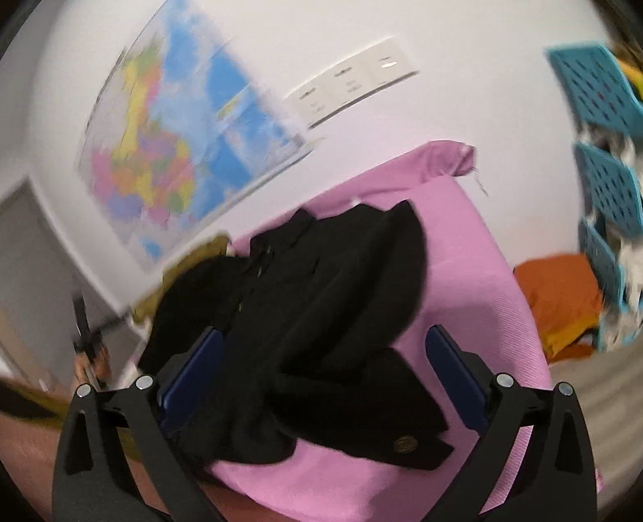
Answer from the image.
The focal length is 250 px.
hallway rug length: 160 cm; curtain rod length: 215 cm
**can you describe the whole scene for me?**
it's a tilted indoor view of a black garment spread over a pink cloth, with dark gripper jaws reaching in from the bottom. a colourful map and a white switch panel are on the pale wall behind. blue perforated baskets and some orange and yellow cloth are off to the right.

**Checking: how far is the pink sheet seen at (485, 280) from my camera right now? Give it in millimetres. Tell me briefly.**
Roughly 184 millimetres.

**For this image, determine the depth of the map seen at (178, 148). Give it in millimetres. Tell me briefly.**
547 millimetres.

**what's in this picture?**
a black garment lies on a pink cloth-covered surface between two gripper jaws, with a colourful map on the wall behind it.

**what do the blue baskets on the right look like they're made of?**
plastic

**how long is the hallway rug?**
the hallway rug is 160 cm long.

